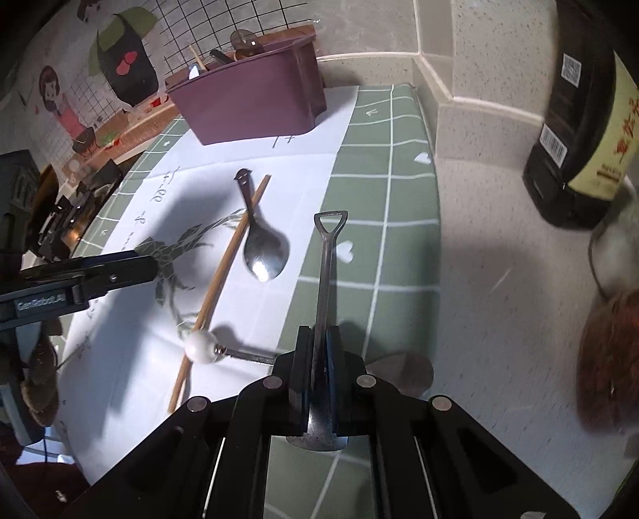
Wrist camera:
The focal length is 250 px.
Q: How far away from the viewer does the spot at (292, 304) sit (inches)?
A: Estimated at 6 in.
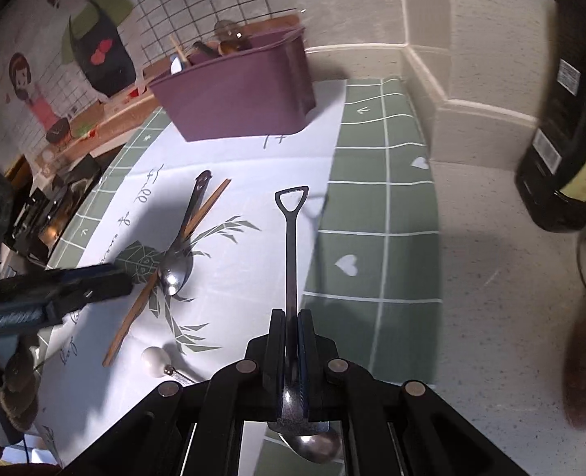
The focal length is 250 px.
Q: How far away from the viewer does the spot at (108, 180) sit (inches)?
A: Estimated at 12 in.
